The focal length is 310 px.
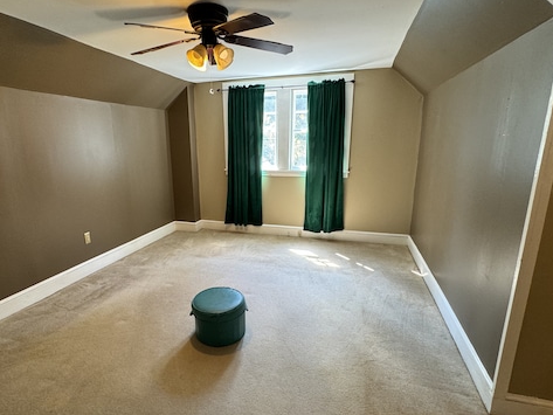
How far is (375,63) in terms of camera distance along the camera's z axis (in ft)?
12.2

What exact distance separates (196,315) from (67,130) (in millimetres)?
2326

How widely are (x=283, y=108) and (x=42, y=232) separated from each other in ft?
10.4

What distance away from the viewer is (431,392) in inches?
71.0

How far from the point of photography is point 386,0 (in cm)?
206

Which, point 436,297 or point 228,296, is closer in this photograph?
point 228,296

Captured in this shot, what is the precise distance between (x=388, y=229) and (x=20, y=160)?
165 inches

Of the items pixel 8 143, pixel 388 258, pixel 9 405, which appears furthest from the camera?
pixel 388 258

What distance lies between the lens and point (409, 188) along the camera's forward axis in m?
4.16

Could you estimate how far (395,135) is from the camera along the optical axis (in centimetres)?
407

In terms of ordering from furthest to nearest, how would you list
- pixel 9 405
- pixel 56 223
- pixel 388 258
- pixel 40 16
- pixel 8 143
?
pixel 388 258
pixel 56 223
pixel 8 143
pixel 40 16
pixel 9 405

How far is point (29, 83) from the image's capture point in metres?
2.48

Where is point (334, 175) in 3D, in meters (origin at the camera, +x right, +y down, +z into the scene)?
(0.76, -0.41, 4.23)

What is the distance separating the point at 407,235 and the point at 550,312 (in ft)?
9.21

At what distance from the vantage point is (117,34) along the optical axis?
2389 mm

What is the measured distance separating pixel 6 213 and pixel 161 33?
1.96 m

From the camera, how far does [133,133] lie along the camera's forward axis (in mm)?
3875

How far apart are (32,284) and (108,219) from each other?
1.08 meters

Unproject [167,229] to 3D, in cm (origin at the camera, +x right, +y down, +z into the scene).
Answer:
(-171, 36, 465)

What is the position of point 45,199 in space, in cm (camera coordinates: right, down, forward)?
(-218, -7, 272)

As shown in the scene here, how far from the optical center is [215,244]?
422cm

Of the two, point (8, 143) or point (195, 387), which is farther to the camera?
point (8, 143)

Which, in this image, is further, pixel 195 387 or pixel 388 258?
pixel 388 258
